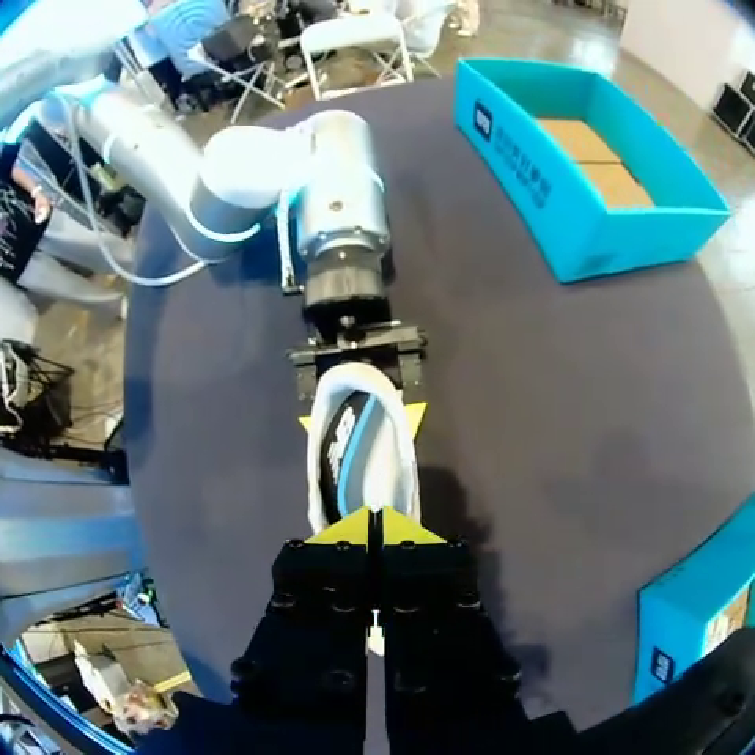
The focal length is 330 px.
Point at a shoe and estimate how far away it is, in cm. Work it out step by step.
Location: (360, 444)
Edge pixels: (308, 449), (413, 443)
Size in pixels = √((413 - 308)² + (449 - 443)²) = 105 px
Actual size ≈ 8.7 cm
Distance = focal length · actual size / size in pixels = 330 · 8.7 / 105 = 27.3 cm
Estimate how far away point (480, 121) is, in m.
0.356
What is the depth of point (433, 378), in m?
0.352
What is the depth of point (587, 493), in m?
0.300
